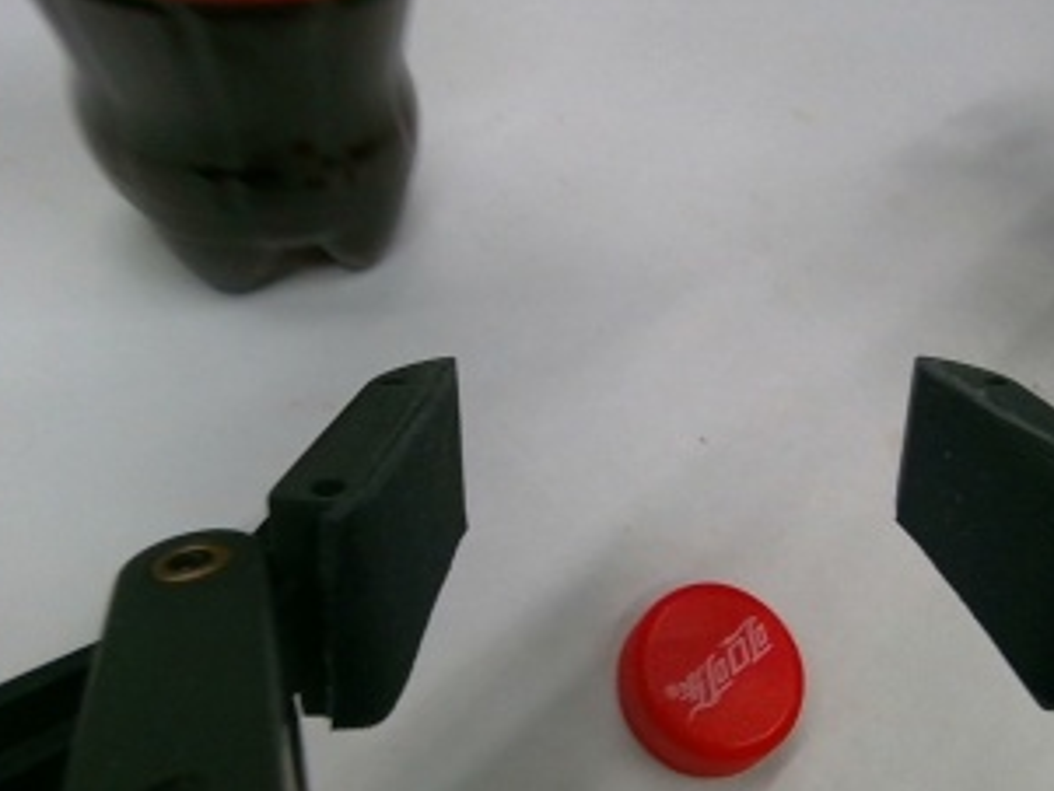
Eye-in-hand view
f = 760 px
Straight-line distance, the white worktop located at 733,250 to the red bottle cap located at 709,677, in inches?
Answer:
About 4.7 inches
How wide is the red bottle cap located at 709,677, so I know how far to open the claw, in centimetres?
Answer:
About 3.0 centimetres
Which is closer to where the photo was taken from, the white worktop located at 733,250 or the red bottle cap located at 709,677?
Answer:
The red bottle cap
